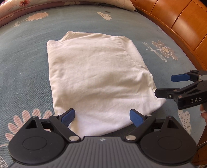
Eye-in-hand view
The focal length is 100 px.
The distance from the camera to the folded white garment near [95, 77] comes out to 18.2 centimeters.
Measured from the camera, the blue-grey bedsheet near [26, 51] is 20.8 centimeters away.
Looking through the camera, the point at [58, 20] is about 32.3 centimeters away.
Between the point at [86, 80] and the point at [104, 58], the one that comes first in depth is the point at [86, 80].
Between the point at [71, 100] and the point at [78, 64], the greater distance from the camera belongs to the point at [78, 64].
